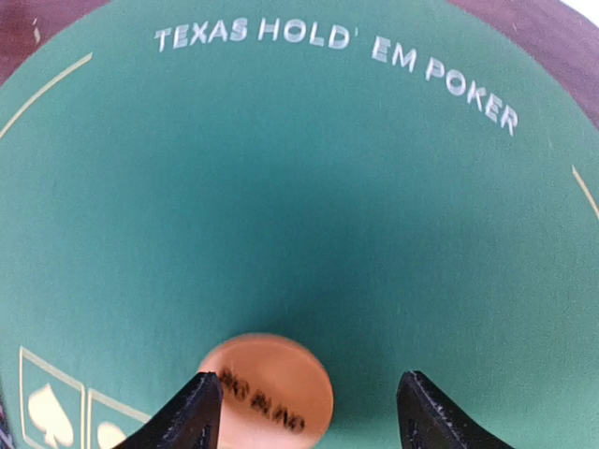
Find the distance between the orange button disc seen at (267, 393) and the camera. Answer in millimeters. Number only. 94
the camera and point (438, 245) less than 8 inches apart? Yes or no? yes
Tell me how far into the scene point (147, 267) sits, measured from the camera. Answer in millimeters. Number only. 105
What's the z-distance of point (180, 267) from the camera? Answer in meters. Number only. 0.105
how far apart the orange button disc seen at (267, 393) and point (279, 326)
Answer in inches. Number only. 0.9
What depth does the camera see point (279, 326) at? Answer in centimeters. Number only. 10.3
